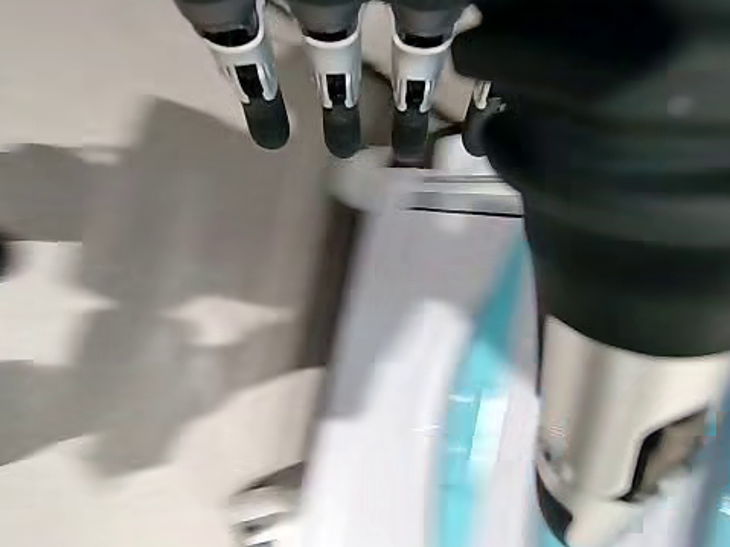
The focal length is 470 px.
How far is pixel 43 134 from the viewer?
57.2cm

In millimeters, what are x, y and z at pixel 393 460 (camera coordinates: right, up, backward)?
(32, -210, -518)

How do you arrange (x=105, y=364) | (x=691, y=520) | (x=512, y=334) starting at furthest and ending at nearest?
(x=105, y=364) > (x=512, y=334) > (x=691, y=520)

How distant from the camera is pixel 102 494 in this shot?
2.138 feet

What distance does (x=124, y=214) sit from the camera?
0.633 metres

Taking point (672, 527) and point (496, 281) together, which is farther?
point (496, 281)

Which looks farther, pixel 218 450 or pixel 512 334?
pixel 218 450

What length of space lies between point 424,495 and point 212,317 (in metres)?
0.416

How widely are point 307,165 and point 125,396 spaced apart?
0.447 m

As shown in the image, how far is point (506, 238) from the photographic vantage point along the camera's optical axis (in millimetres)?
472

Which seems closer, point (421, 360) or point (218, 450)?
point (421, 360)

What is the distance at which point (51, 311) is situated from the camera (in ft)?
1.951

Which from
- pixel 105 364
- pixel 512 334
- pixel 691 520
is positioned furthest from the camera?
pixel 105 364

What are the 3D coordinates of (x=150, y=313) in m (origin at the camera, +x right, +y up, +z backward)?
(-0.306, -0.057, -0.666)

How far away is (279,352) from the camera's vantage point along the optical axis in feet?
2.616

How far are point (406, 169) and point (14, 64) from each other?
47.5cm

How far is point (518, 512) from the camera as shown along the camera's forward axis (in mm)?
403

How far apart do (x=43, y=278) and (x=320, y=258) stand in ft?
1.313

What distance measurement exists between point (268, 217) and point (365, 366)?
311 millimetres

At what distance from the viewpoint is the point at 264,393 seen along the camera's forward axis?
0.791 metres

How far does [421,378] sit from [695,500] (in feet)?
0.846

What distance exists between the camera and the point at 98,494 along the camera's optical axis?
2.125ft

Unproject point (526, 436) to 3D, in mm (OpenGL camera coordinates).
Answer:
(142, -144, -410)
